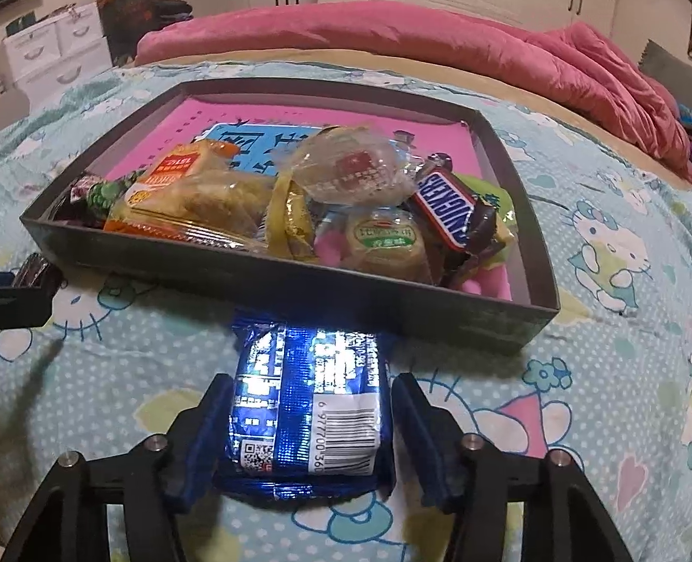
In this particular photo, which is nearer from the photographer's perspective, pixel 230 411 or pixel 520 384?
pixel 230 411

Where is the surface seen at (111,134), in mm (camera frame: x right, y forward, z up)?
(-189, 189, 126)

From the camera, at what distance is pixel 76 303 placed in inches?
5.00

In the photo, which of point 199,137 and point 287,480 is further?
point 199,137

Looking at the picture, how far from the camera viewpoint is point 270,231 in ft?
0.429

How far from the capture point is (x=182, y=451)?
0.216 feet

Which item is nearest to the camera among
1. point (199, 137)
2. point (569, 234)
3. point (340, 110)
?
point (569, 234)

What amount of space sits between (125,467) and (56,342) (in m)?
0.111

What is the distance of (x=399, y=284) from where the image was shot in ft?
0.362

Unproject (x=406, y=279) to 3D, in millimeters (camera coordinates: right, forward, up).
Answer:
(24, 122, 0)

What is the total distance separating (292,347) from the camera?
0.357 feet

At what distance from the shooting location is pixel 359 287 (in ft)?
0.376

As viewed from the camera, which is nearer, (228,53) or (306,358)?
(306,358)

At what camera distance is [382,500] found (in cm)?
9.2

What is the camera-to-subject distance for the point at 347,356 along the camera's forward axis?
108mm

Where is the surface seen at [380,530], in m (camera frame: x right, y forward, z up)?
(0.014, 0.084, -0.085)

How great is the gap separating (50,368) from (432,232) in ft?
0.635

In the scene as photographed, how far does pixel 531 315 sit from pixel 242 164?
19.5 cm

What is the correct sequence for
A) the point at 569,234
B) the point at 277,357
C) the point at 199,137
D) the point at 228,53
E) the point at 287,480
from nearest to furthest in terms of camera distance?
1. the point at 287,480
2. the point at 277,357
3. the point at 569,234
4. the point at 199,137
5. the point at 228,53

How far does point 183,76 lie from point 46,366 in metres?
0.450

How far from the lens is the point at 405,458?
0.103 metres

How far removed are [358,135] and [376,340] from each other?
0.294 ft

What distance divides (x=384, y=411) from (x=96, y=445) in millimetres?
118
